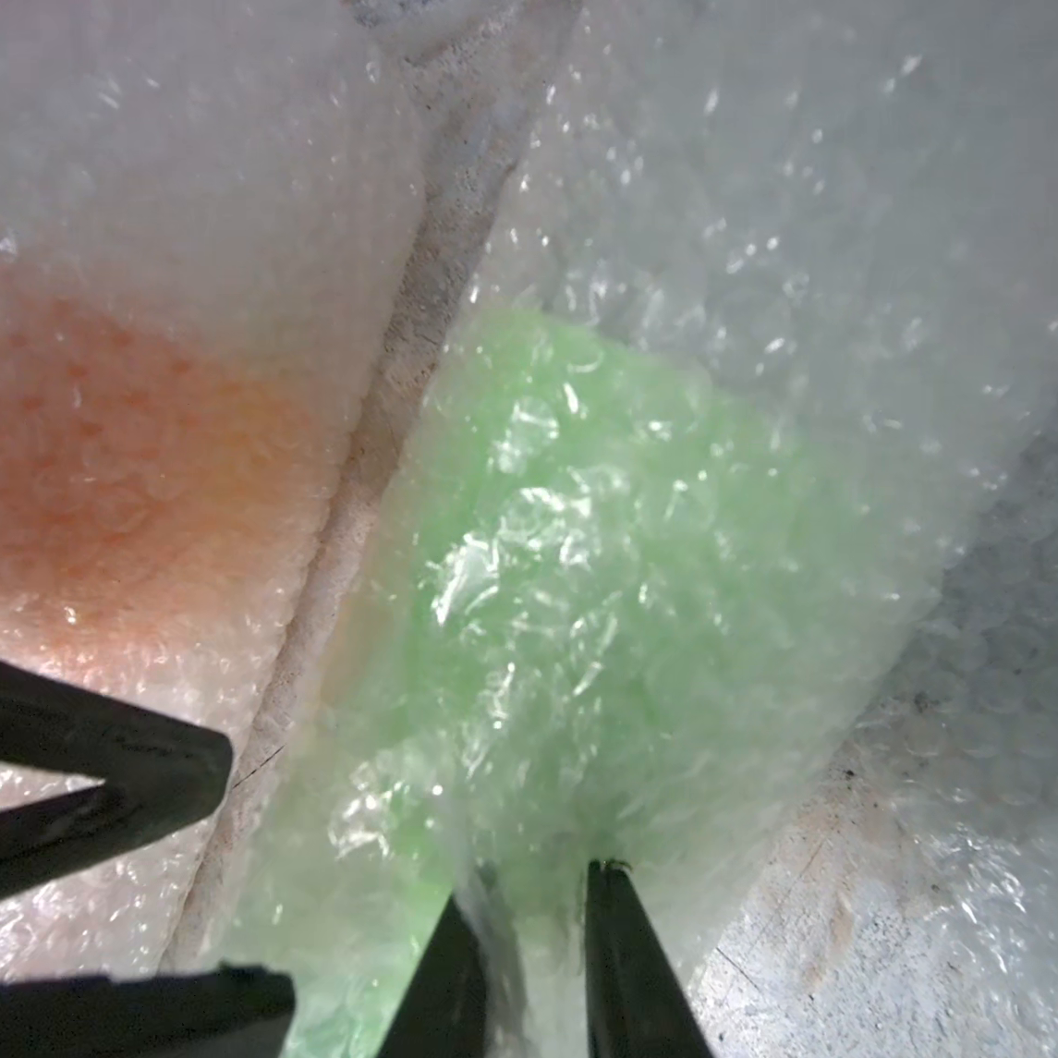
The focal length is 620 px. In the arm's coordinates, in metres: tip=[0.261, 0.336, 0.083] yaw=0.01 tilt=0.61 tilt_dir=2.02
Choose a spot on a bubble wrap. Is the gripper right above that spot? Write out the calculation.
Bubble wrap: pixel (53, 425)
Where the gripper would land: (608, 777)
Gap right in the picture ≈ -0.098 m
Gap up in the picture ≈ 0.075 m
Picture right, in the arm's axes = (cos(yaw), sin(yaw)) = (cos(0.01), sin(0.01)) = (1.000, 0.010)
Picture up, in the arm's axes = (-sin(yaw), cos(yaw)) = (-0.010, 1.000)
Move = gap right · picture right + gap up · picture up = -0.098 · (1.000, 0.010) + 0.075 · (-0.010, 1.000) = (-0.099, 0.074) m
Target = tip + move = (0.261, 0.336) + (-0.099, 0.074) = (0.162, 0.410) m
Distance to move = √((-0.099)² + 0.074²) = 0.124 m
Lined up (within 0.02 m)? 0.124 ≥ 0.02, so no
